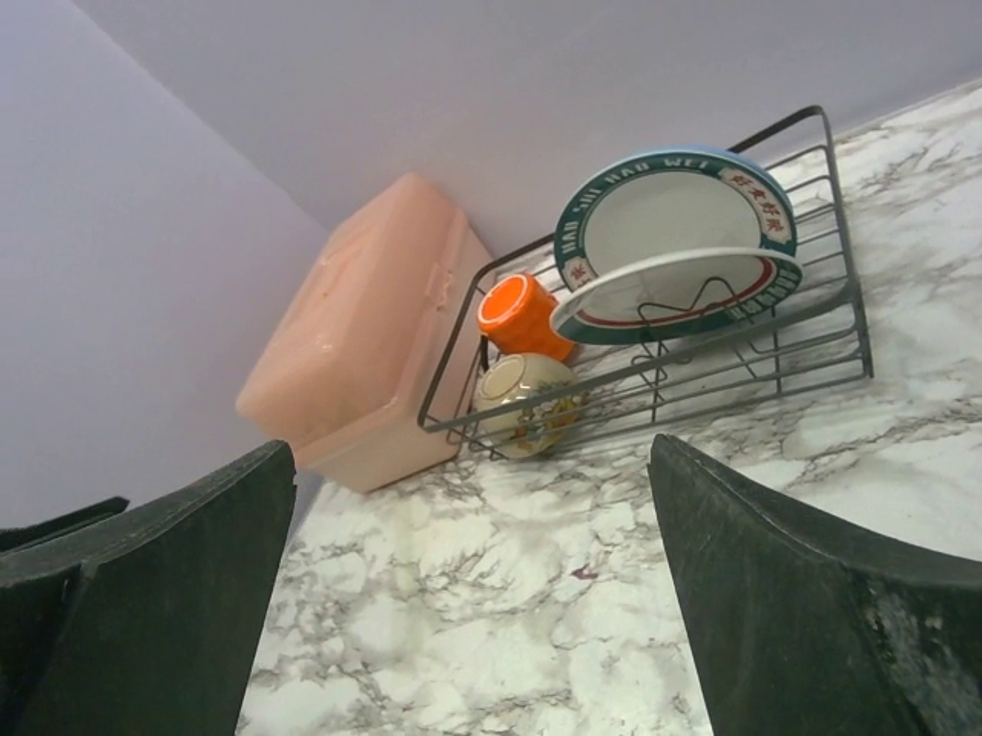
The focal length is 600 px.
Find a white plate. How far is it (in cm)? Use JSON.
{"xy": [677, 295], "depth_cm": 52.7}
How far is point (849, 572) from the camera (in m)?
0.067
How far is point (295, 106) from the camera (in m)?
0.880
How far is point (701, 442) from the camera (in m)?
0.508
